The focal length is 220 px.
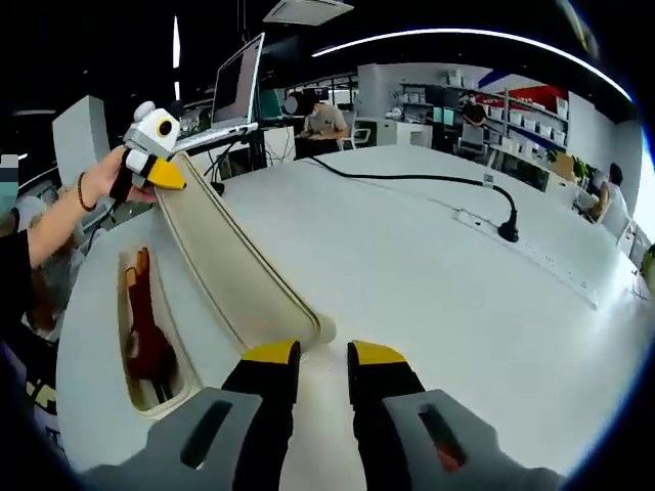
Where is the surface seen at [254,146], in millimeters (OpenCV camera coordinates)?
(-219, -309, 601)

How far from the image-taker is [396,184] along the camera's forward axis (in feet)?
1.283

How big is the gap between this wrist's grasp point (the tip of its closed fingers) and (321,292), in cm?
5.6

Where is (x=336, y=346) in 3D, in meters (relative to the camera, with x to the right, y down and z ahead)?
(0.008, 0.069, 0.137)

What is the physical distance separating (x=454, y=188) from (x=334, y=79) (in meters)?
5.057

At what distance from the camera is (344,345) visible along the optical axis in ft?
0.451

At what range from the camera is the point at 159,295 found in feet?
0.560

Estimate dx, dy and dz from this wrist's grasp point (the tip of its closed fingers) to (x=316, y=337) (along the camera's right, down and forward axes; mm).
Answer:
(-16, 4, 4)

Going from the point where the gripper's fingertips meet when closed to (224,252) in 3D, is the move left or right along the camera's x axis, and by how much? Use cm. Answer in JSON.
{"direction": "left", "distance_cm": 9.5}

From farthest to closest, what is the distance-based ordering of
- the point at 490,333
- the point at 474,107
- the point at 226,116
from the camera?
the point at 474,107 → the point at 226,116 → the point at 490,333

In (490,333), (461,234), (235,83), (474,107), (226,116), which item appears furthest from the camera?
(474,107)

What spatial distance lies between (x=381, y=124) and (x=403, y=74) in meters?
2.052

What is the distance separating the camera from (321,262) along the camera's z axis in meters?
0.212

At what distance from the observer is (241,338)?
0.435 ft

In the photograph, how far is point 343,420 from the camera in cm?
9.3

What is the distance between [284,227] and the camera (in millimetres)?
269

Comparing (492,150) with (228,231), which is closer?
(228,231)

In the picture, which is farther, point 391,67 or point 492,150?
point 391,67

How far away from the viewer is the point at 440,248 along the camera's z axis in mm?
222

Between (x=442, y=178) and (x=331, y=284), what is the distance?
0.252m

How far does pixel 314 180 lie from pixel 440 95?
3.526 m

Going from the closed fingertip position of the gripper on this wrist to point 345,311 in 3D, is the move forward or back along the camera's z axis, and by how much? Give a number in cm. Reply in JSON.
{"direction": "forward", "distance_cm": 3.4}

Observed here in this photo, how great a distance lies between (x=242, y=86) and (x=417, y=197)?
0.477 m

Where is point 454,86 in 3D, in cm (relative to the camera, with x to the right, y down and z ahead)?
(247.7, -302.4, 268.8)

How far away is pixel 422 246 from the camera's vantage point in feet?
0.747

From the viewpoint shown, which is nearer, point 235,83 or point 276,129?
point 235,83

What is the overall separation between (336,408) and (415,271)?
0.143 metres
